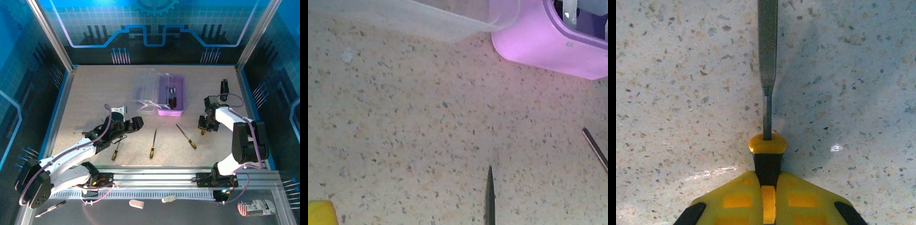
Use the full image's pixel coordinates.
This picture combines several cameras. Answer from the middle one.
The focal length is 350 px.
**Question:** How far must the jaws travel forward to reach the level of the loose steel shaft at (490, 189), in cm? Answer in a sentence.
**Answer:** Along where the gripper points, the separation between its tips and the loose steel shaft at (490, 189) is 12.4 cm.

